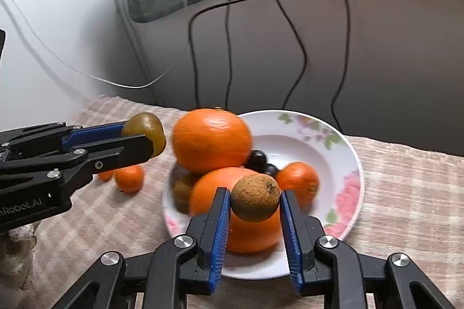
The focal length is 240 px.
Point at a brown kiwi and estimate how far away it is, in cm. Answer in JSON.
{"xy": [255, 197], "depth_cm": 11.2}
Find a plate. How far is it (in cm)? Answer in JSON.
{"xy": [349, 158], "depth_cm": 20.4}
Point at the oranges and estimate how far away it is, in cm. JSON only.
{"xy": [212, 140], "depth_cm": 18.6}
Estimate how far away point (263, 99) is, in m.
0.46
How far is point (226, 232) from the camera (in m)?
0.10
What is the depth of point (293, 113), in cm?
25.7
